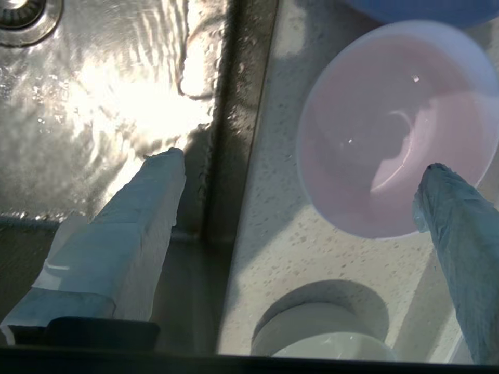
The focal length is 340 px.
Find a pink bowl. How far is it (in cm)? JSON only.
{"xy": [395, 130], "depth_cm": 22.5}
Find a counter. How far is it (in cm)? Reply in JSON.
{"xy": [270, 244], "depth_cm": 24.4}
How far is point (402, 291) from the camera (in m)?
0.282
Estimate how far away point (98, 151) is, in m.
0.410
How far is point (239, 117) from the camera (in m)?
0.286
